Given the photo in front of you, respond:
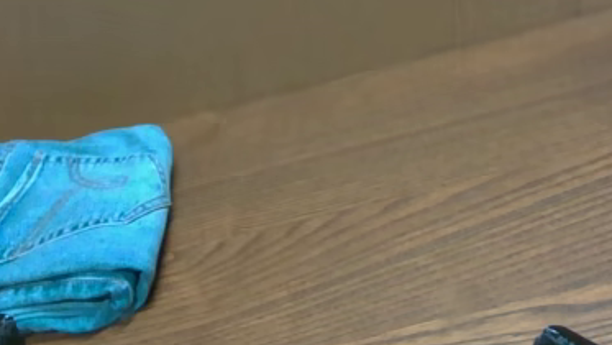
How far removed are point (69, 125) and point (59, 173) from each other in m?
0.177

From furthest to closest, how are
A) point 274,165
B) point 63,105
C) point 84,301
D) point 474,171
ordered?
point 63,105
point 274,165
point 474,171
point 84,301

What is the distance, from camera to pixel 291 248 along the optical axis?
38.3 centimetres

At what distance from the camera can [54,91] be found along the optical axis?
57.9 cm

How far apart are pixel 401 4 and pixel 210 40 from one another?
0.211 m

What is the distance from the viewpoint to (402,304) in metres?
0.319

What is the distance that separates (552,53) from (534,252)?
0.304 metres

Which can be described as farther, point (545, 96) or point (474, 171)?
point (545, 96)

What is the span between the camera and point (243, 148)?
0.524 metres

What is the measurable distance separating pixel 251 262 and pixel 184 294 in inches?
2.03

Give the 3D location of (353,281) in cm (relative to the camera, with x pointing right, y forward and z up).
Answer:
(3.0, 34.2, -6.9)

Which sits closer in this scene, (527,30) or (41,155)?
(41,155)

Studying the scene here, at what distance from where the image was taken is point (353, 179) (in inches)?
17.30

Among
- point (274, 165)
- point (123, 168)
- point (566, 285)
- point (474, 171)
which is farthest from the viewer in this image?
point (274, 165)

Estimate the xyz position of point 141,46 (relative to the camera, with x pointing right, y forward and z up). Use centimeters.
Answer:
(-17.8, 56.6, 13.6)

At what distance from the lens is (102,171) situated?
1.457ft

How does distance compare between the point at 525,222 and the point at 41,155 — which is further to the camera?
the point at 41,155

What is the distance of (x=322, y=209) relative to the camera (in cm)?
41.4

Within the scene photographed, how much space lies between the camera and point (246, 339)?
321 millimetres

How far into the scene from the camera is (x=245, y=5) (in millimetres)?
559

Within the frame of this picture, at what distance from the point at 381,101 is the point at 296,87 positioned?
115 millimetres

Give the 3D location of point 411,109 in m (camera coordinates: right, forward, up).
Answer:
(0.101, 0.520, 0.061)

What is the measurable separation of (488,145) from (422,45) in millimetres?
210
